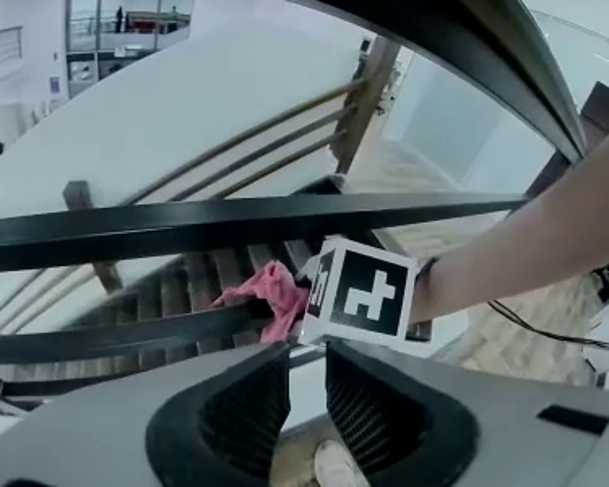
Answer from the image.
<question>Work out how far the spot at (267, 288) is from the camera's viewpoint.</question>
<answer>0.31 m</answer>
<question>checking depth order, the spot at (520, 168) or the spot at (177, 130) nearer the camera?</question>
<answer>the spot at (177, 130)</answer>
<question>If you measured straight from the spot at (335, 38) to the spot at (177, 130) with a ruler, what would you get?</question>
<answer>1.26 m</answer>
